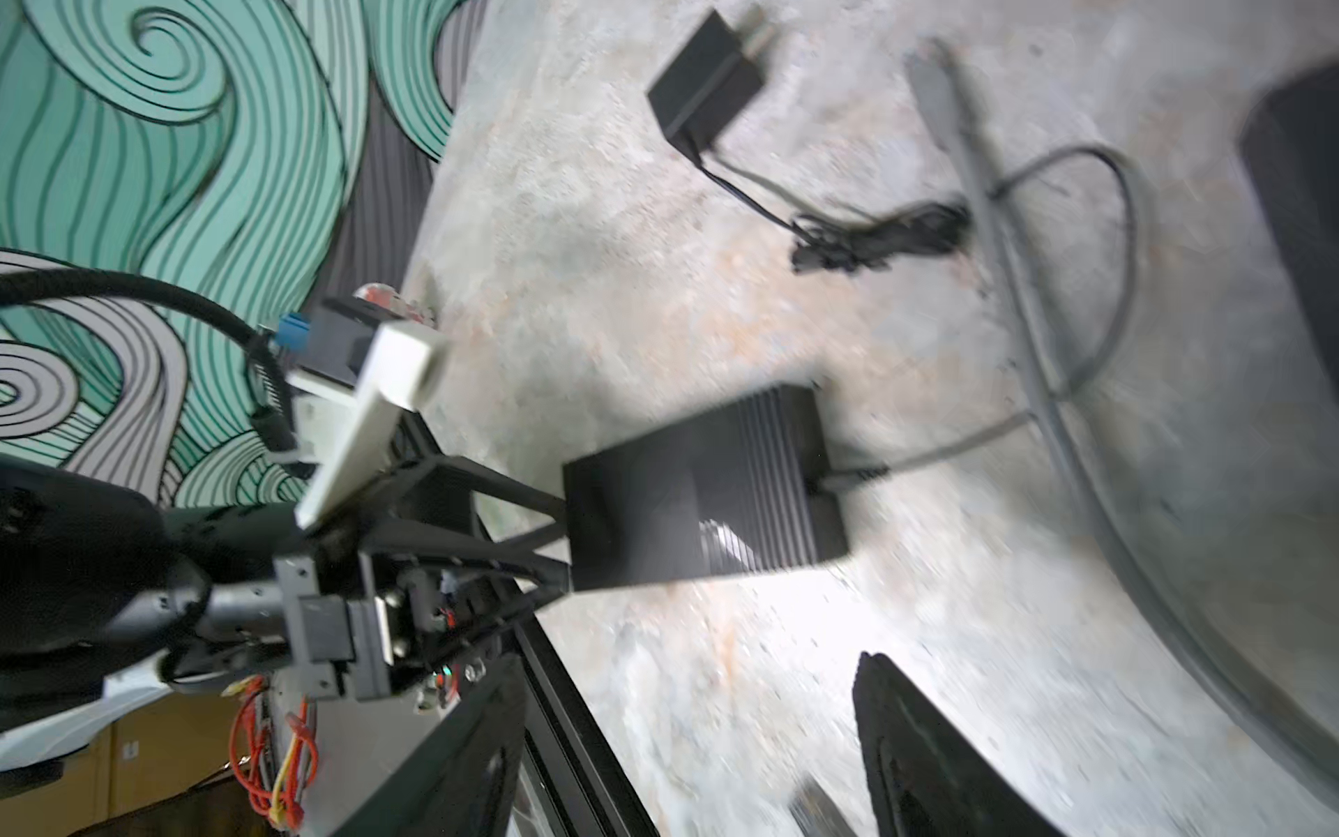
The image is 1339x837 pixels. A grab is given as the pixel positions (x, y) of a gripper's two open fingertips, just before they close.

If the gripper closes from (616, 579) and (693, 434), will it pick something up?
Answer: No

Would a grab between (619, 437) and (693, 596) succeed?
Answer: Yes

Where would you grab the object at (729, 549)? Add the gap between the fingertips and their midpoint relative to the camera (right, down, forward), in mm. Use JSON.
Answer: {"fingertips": [[695, 402], [726, 599]], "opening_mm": 86, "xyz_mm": [10, 38, 221]}

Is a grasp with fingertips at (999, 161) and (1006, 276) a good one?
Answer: No

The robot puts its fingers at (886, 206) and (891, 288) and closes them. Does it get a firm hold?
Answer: Yes

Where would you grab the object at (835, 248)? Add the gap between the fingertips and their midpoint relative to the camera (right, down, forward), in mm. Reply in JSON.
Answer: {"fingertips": [[884, 197], [887, 299]], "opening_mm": 38, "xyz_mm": [76, -59, 182]}

